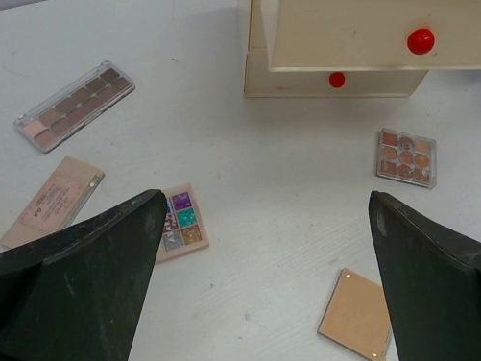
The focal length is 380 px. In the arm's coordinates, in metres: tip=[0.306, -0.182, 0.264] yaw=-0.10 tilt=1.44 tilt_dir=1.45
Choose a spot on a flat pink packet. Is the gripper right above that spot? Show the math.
Flat pink packet: pixel (51, 202)
Where the gripper would land: (238, 311)
Offset right in the picture: about -0.195 m
Offset up in the picture: about 0.096 m
Picture right, in the arm's axes = (cos(yaw), sin(yaw)) = (cos(-0.10), sin(-0.10)) = (0.995, -0.100)
Picture up, in the arm's axes = (-sin(yaw), cos(yaw)) = (0.100, 0.995)
Move = offset right * picture right + offset up * picture up = -0.195 * (0.995, -0.100) + 0.096 * (0.100, 0.995) = (-0.184, 0.115) m
Goal = tip + move = (0.306, -0.182) + (-0.184, 0.115) = (0.122, -0.067) m
Length of the move = sqrt((-0.184)^2 + 0.115^2) = 0.217 m
Lined up (within 0.02 m)? 0.217 >= 0.02, so no
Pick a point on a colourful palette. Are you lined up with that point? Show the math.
Colourful palette: pixel (183, 222)
Where the gripper would land: (238, 311)
Offset right in the picture: about -0.062 m
Offset up in the picture: about 0.085 m
Picture right, in the arm's axes = (cos(yaw), sin(yaw)) = (cos(-0.10), sin(-0.10)) = (0.995, -0.100)
Picture up, in the arm's axes = (-sin(yaw), cos(yaw)) = (0.100, 0.995)
Move = offset right * picture right + offset up * picture up = -0.062 * (0.995, -0.100) + 0.085 * (0.100, 0.995) = (-0.053, 0.091) m
Goal = tip + move = (0.306, -0.182) + (-0.053, 0.091) = (0.253, -0.091) m
Length of the move = sqrt((-0.053)^2 + 0.091^2) = 0.105 m
Lined up (within 0.02 m)? 0.105 >= 0.02, so no
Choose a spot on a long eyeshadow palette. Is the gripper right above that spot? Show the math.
Long eyeshadow palette: pixel (75, 104)
Where the gripper would land: (238, 311)
Offset right in the picture: about -0.205 m
Offset up in the picture: about 0.221 m
Picture right, in the arm's axes = (cos(yaw), sin(yaw)) = (cos(-0.10), sin(-0.10)) = (0.995, -0.100)
Picture up, in the arm's axes = (-sin(yaw), cos(yaw)) = (0.100, 0.995)
Move = offset right * picture right + offset up * picture up = -0.205 * (0.995, -0.100) + 0.221 * (0.100, 0.995) = (-0.182, 0.240) m
Goal = tip + move = (0.306, -0.182) + (-0.182, 0.240) = (0.124, 0.058) m
Length of the move = sqrt((-0.182)^2 + 0.240^2) = 0.301 m
Lined up (within 0.02 m)? 0.301 >= 0.02, so no
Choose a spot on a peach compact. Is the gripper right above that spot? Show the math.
Peach compact: pixel (356, 316)
Where the gripper would land: (238, 311)
Offset right in the picture: about 0.113 m
Offset up in the picture: about -0.003 m
Picture right, in the arm's axes = (cos(yaw), sin(yaw)) = (cos(-0.10), sin(-0.10)) = (0.995, -0.100)
Picture up, in the arm's axes = (-sin(yaw), cos(yaw)) = (0.100, 0.995)
Move = offset right * picture right + offset up * picture up = 0.113 * (0.995, -0.100) + (-0.003) * (0.100, 0.995) = (0.112, -0.014) m
Goal = tip + move = (0.306, -0.182) + (0.112, -0.014) = (0.418, -0.196) m
Length of the move = sqrt(0.112^2 + (-0.014)^2) = 0.113 m
Lined up (within 0.02 m)? 0.113 >= 0.02, so no
